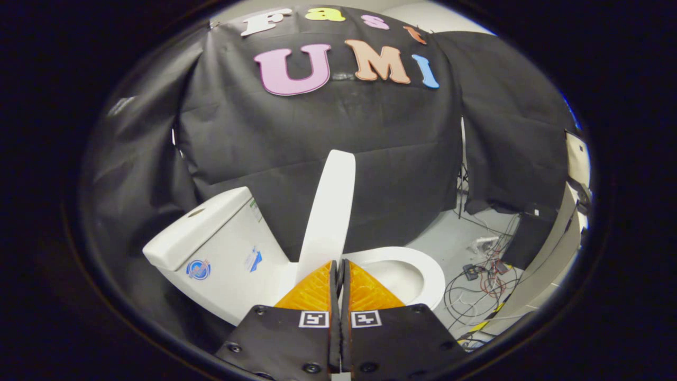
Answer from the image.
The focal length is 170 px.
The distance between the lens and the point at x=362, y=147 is 680 millimetres.
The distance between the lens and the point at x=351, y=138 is 654 millimetres.
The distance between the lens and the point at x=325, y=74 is 511 millimetres.
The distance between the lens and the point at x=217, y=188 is 530 millimetres.
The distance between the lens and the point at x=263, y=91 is 482 millimetres.
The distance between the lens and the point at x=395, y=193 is 813 millimetres.
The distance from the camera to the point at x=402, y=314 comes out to 61 millimetres.
